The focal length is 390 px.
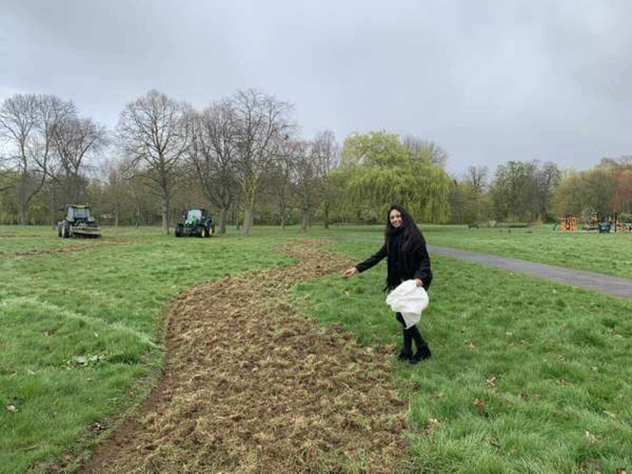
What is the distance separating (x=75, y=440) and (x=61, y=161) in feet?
161

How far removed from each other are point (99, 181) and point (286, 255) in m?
53.4

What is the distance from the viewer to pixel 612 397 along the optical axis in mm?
3889

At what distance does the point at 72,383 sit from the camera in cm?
436

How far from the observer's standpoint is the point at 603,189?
57750mm

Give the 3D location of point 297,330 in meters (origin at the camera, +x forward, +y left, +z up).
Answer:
(6.46, 0.30, -1.57)

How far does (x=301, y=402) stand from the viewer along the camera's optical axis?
409 centimetres

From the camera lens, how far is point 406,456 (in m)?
3.09

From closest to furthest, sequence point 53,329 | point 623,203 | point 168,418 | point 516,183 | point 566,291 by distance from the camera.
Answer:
point 168,418
point 53,329
point 566,291
point 623,203
point 516,183

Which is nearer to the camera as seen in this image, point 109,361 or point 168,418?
point 168,418

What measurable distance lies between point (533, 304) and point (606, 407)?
403 centimetres

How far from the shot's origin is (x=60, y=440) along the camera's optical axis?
3.38 meters

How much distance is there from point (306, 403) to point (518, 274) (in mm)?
9278

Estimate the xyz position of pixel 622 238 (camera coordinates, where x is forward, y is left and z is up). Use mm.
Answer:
(27406, -21797, -131)

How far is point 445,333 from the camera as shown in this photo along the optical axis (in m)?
5.96

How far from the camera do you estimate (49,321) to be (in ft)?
21.2

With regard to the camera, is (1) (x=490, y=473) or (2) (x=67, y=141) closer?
(1) (x=490, y=473)

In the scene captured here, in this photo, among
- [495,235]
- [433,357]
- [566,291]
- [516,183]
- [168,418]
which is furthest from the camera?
[516,183]

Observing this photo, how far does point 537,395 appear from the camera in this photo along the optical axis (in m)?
3.99

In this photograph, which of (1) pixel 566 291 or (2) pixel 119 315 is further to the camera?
(1) pixel 566 291

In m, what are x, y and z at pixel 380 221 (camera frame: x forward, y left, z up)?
(40.69, -6.81, 1.58)

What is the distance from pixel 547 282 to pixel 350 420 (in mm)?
8287

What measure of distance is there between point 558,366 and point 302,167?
118 feet
